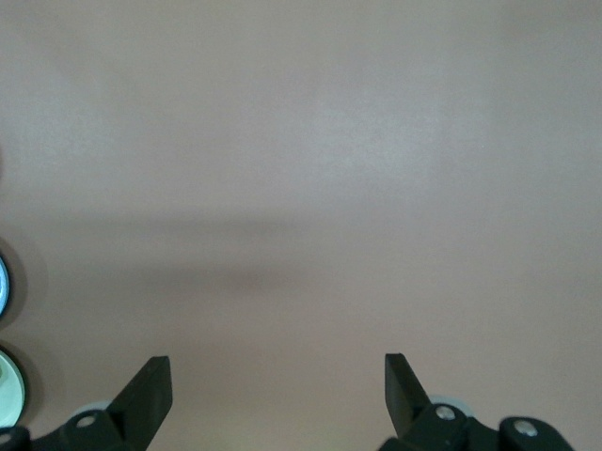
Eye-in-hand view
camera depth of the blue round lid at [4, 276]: 607 millimeters
